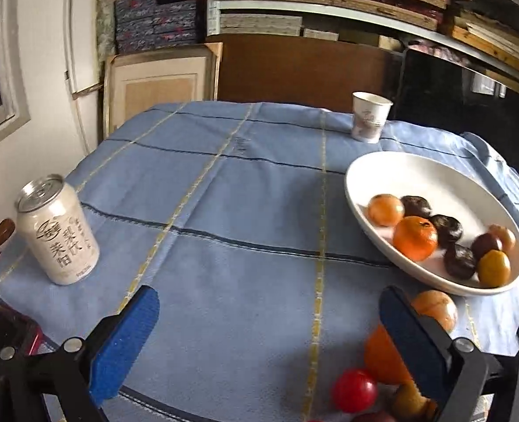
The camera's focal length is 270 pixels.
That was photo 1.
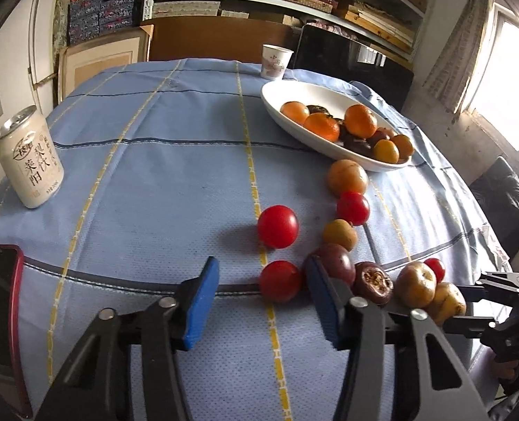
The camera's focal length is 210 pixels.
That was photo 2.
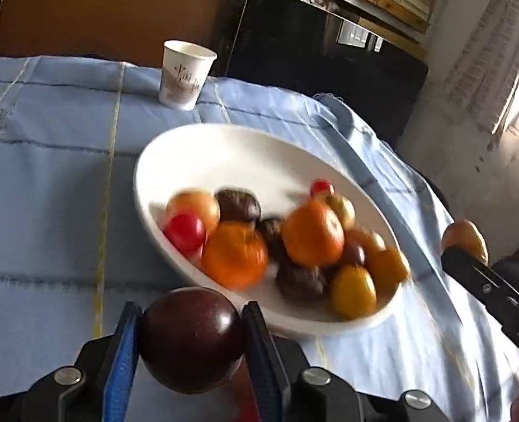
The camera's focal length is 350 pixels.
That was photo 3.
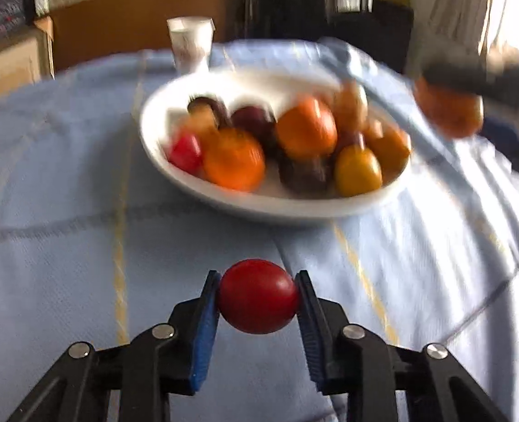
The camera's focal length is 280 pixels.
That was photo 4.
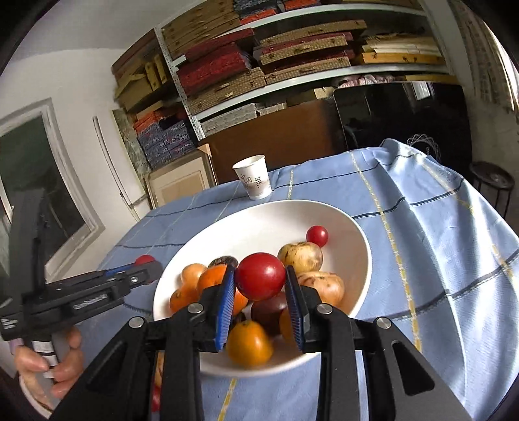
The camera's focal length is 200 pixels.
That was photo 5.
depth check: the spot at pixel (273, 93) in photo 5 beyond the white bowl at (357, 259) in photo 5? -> Yes.
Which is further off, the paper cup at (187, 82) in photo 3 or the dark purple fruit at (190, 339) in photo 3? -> paper cup
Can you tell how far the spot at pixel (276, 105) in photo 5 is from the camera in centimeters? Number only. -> 110.7
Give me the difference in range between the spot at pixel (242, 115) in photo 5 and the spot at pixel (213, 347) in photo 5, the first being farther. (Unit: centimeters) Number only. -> 110.4
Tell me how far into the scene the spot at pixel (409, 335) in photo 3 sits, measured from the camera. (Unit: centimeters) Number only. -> 29.0
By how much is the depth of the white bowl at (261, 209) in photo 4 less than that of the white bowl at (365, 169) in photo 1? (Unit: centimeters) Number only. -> 15.9
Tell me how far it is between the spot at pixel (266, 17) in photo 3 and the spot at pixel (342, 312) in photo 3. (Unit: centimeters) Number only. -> 115.5
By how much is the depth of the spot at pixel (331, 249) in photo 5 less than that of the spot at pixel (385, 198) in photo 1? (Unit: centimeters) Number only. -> 4.2
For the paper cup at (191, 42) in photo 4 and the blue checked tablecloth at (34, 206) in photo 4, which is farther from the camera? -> paper cup
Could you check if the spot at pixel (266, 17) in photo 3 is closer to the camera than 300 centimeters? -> Yes.
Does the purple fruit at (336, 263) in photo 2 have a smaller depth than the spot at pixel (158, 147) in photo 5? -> Yes.
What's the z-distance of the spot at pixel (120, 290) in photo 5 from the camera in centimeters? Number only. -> 11.1
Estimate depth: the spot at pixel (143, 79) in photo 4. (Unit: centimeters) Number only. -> 38.6
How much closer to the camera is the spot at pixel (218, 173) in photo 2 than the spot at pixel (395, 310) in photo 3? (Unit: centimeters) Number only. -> 10.7
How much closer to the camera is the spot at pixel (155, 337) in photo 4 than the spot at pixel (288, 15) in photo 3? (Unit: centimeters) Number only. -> 105.1
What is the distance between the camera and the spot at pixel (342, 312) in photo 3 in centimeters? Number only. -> 23.8
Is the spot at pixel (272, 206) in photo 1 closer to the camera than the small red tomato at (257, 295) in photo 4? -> No.
